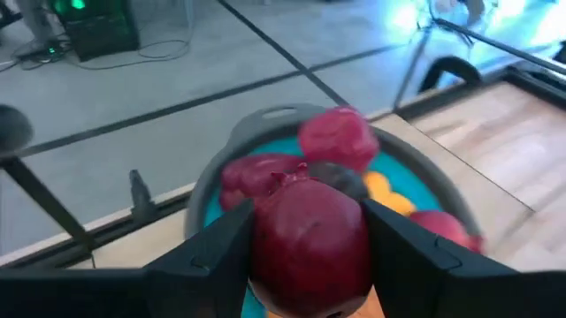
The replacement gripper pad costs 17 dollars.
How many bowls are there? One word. One
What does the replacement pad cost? 17 dollars
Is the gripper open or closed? The gripper is closed around a dark red object.
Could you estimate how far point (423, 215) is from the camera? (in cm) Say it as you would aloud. Eighteen centimetres.
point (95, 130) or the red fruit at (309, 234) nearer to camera The red fruit at (309, 234).
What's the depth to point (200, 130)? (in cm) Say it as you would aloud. One hundred seventy-one centimetres.
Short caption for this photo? Gripper holding an item over a bowl
